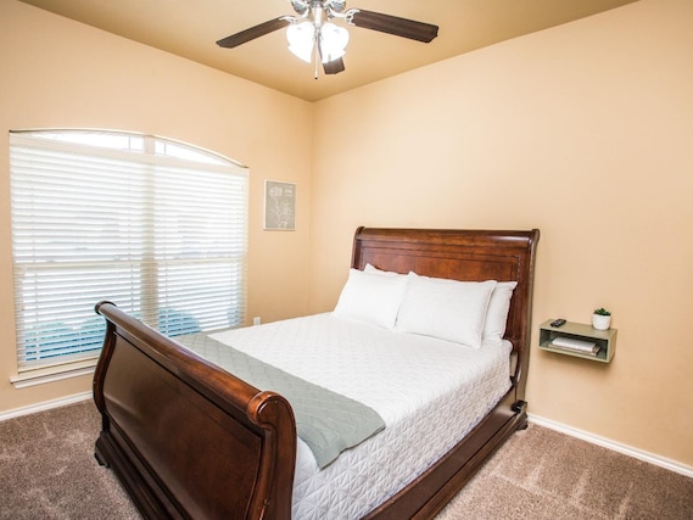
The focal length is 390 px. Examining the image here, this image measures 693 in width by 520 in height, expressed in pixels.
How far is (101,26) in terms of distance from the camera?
2773 mm

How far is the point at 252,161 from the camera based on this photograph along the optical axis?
381 cm

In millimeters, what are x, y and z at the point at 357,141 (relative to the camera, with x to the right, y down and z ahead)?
(108, -1164, 3873)

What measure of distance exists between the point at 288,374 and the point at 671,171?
244cm

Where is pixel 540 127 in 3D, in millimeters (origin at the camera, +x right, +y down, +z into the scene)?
(1346, -922, 2733)

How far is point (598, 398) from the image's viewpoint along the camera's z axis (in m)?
2.56

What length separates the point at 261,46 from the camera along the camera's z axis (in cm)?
299

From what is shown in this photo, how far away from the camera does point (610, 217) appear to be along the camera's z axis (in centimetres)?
247

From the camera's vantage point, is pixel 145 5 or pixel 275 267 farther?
pixel 275 267

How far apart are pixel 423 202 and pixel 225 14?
2011 mm

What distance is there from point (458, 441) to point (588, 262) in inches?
57.5

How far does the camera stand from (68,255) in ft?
9.25

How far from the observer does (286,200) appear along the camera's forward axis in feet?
13.6

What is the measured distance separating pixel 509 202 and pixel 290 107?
7.99ft

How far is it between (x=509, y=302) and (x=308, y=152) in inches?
105

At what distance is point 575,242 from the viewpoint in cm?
262

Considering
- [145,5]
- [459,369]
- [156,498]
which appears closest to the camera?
[156,498]

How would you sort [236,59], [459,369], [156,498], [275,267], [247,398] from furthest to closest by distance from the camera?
[275,267] > [236,59] > [459,369] > [156,498] > [247,398]

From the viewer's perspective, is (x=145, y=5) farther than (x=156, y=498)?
Yes

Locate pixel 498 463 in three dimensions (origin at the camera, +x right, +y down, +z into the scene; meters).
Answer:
(0.90, 1.20, 2.31)

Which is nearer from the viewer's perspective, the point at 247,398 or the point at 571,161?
the point at 247,398

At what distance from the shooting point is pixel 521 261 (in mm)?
2732

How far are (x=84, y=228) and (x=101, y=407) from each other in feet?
4.47
